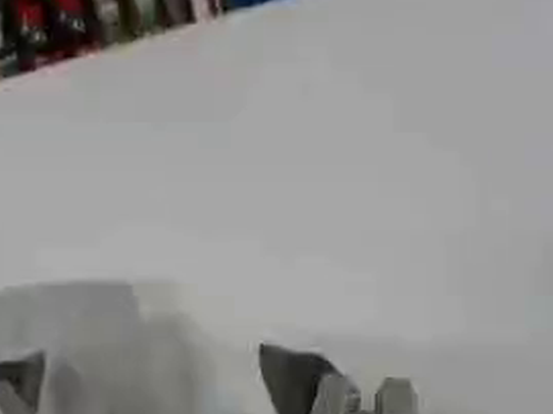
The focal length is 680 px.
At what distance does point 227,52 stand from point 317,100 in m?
0.101

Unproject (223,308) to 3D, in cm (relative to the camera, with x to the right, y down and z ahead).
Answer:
(-2.3, 4.2, 28.0)

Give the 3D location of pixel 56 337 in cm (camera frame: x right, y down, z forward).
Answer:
(-9.4, 5.6, 27.6)

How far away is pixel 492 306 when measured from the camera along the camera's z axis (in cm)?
26.8

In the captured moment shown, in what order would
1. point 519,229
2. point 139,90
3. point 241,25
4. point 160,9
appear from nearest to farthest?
point 519,229 → point 139,90 → point 241,25 → point 160,9

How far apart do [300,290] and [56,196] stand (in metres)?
0.157

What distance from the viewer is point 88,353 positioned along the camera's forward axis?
0.875 feet

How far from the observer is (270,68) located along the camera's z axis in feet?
1.463

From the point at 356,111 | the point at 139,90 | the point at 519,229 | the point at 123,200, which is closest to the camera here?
the point at 519,229

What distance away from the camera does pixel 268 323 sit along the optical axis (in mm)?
272

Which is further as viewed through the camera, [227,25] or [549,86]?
[227,25]

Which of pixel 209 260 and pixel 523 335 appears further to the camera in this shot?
pixel 209 260

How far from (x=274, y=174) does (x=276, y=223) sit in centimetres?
3.9

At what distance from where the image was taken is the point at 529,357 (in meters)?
0.249

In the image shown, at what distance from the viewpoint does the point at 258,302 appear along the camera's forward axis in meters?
0.280

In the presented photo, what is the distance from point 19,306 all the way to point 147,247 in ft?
0.217

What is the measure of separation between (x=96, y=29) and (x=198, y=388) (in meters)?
1.111

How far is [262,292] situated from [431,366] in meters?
0.073

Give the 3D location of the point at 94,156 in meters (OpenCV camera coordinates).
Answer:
(-0.107, -0.030, 0.389)

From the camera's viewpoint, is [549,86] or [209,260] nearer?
[209,260]

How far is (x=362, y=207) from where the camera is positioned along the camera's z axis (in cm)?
32.4

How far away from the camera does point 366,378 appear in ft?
0.809

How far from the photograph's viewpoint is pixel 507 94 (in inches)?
15.12
